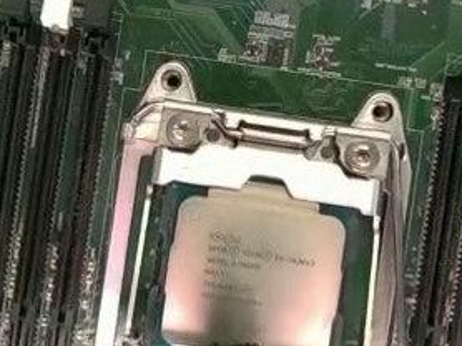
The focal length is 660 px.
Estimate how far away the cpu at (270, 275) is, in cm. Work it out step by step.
Actual span ~ 4.5 cm
Endpoints: (168, 254), (342, 291)
Span in pixels = sqrt((342 - 168)**2 + (291 - 254)**2) = 178 px
Distance = focal length * actual span / span in pixels = 660 * 4.5 / 178 = 16.7 cm
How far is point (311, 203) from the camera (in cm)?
16.6
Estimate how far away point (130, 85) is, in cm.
17.5
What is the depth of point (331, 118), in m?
0.174
